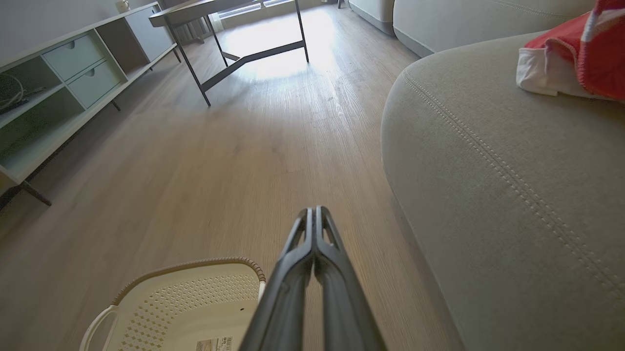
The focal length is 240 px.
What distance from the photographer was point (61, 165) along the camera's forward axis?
125.9cm

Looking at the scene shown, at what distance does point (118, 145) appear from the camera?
4.179 feet

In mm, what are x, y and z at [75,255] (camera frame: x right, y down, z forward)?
(-765, 264, 746)

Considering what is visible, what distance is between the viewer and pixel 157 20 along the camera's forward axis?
1136mm

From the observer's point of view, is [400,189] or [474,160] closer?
[474,160]

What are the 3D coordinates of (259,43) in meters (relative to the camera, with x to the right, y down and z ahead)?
(-0.472, -1.163, 2.133)

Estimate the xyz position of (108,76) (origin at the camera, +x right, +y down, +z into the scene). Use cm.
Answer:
(-123.7, -59.2, 141.7)

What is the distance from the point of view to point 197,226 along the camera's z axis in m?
0.723

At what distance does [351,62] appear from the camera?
138.9cm

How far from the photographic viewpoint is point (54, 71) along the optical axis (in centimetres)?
109.5

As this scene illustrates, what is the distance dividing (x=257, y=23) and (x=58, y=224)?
2.779 m

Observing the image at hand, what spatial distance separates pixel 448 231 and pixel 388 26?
5.128 feet

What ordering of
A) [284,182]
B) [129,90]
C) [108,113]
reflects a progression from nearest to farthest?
1. [284,182]
2. [108,113]
3. [129,90]

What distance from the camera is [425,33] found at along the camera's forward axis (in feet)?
3.388

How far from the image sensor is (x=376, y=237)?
0.575m

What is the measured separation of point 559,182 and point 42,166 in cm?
206.9

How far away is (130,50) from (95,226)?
1.523 meters

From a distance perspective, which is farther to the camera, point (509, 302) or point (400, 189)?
point (400, 189)

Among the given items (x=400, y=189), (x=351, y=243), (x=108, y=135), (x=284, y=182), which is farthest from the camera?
(x=108, y=135)

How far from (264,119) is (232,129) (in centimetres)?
15.5

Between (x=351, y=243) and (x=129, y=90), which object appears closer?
(x=351, y=243)

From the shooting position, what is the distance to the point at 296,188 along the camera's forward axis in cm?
75.1

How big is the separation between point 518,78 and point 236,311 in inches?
22.50
